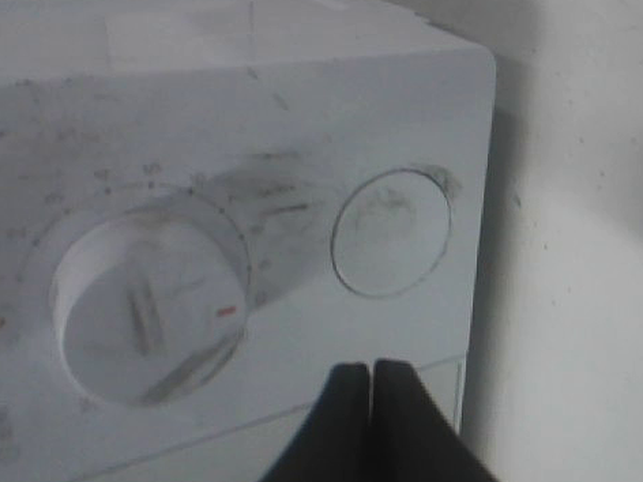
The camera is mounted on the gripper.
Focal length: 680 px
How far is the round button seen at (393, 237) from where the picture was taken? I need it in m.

0.175 m

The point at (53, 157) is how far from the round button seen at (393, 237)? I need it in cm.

8.2 cm

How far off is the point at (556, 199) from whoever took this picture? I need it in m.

0.187 m

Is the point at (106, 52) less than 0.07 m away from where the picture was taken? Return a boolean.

false

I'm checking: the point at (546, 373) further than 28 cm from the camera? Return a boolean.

false

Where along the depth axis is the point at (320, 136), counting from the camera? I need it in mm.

155 mm

